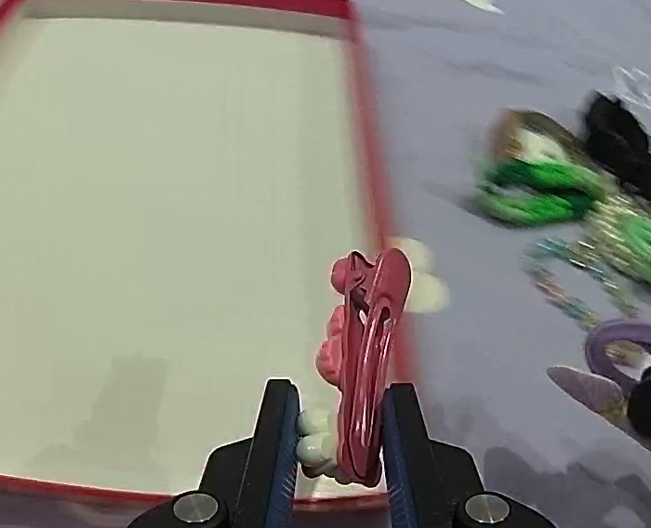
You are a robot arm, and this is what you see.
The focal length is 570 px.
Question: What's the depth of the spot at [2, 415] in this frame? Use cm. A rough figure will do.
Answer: 17 centimeters.

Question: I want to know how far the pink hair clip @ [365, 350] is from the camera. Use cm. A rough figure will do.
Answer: 13 centimeters.

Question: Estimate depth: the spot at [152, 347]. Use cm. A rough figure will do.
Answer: 20 centimeters.

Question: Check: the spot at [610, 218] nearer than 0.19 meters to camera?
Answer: No.

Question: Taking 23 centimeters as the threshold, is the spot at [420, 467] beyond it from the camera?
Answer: No.

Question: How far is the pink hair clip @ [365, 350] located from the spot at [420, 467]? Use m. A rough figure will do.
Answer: 0.04 meters.

